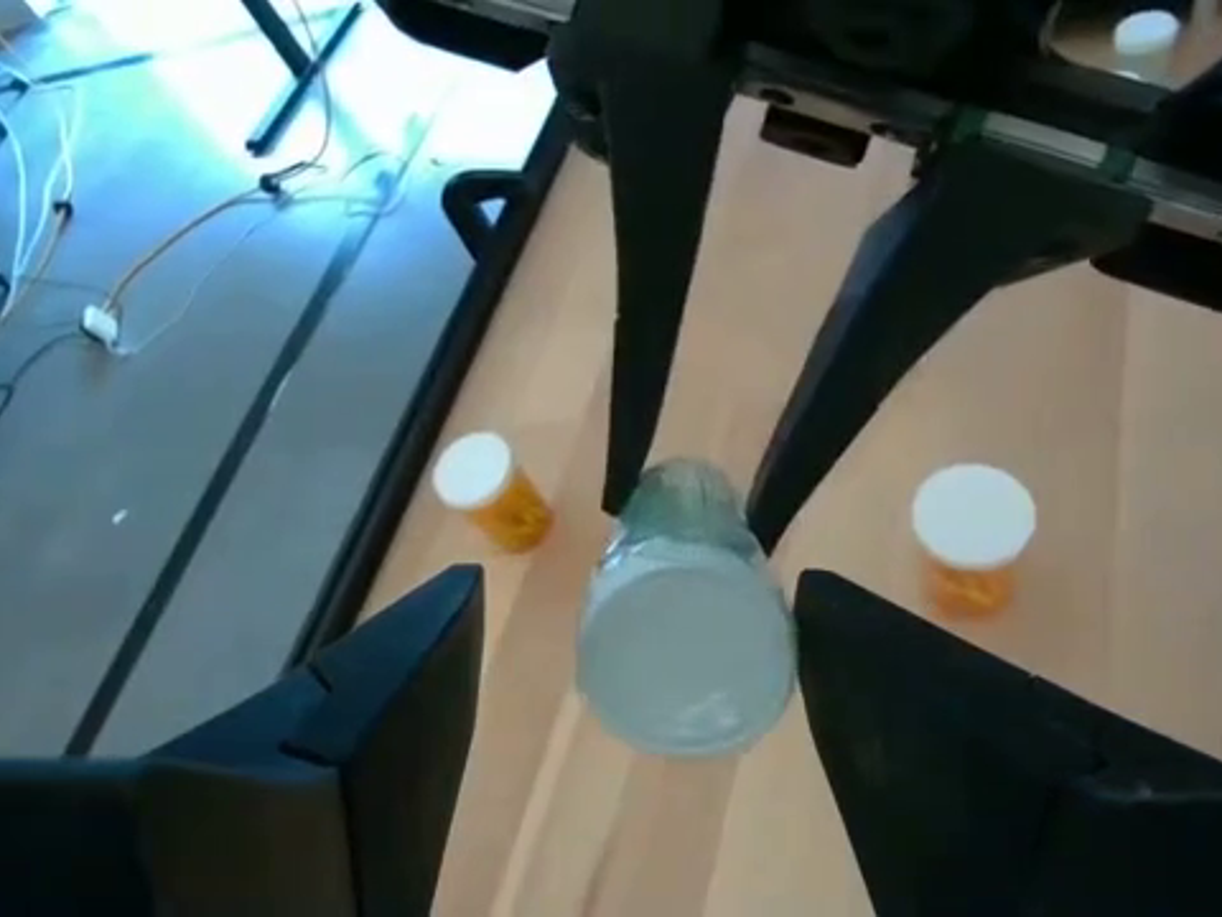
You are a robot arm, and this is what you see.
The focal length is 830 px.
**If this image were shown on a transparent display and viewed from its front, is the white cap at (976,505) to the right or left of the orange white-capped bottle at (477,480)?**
right

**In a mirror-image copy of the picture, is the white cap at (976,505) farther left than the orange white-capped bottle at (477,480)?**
yes

